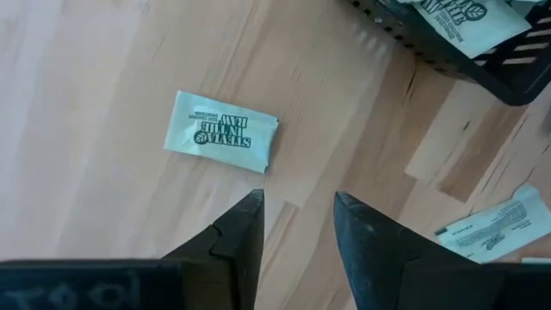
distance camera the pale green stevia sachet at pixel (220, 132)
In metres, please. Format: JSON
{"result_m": 0.165}
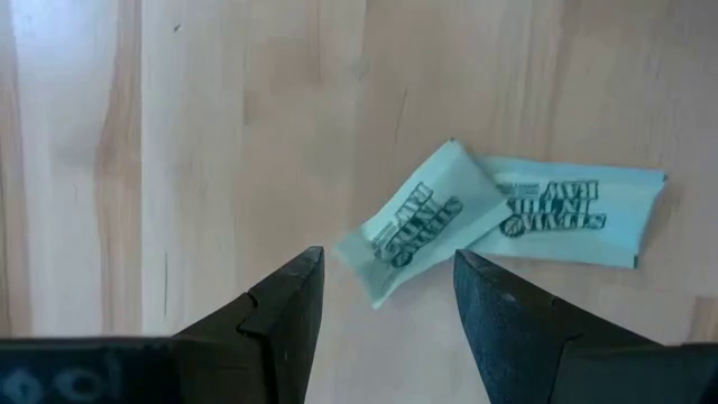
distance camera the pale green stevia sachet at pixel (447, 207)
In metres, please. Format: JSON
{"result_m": 0.127}
